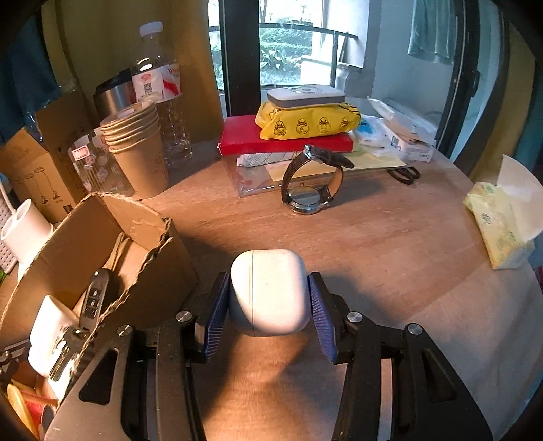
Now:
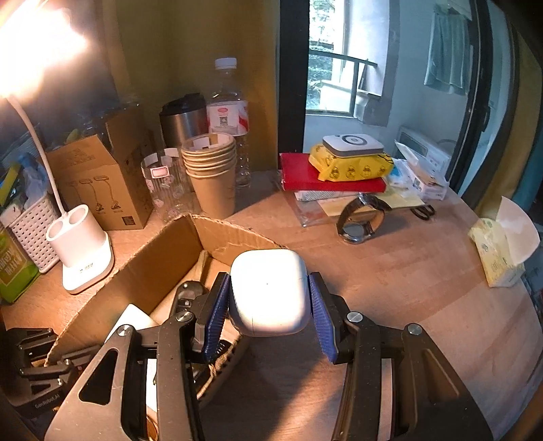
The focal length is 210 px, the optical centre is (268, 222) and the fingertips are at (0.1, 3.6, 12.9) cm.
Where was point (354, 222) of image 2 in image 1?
[308, 188]
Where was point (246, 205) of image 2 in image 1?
[181, 179]
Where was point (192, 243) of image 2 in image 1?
[109, 226]
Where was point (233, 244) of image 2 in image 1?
[136, 222]
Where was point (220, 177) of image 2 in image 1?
[139, 148]
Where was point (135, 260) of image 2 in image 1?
[48, 249]
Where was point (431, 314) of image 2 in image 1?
[417, 310]
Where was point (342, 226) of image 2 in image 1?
[288, 192]
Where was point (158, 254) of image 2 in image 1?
[72, 240]
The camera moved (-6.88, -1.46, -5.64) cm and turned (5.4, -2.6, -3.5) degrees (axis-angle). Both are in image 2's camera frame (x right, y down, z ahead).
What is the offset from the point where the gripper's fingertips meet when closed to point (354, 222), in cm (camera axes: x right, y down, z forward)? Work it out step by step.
In image 1: (308, 188)
Lens distortion: too large to triangulate
Depth ≈ 28.9 cm
Right of the camera ≈ 12.5 cm
Down from the camera ≈ 0.1 cm
From the fingertips = (right, down, depth) - fingertips = (12.5, 0.1, 28.9) - (0.1, 3.6, 12.9) = (12.4, -3.5, 16.0) cm
If I closed now, would that point be between the fingertips? no
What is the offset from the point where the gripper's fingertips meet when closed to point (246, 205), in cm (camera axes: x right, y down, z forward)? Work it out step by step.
In image 1: (181, 179)
Lens distortion: too large to triangulate
Depth ≈ 33.5 cm
Right of the camera = (x - centre x) · depth / focal length = (246 - 268) · 33.5 / 210 = -3.5 cm
Down from the camera = (y - centre y) · depth / focal length = (205 - 222) · 33.5 / 210 = -2.7 cm
From the fingertips = (right, down, depth) - fingertips = (-3.5, -2.7, 33.5) - (0.1, 3.6, 12.9) = (-3.6, -6.3, 20.6) cm
If I closed now, would that point be between the fingertips? no
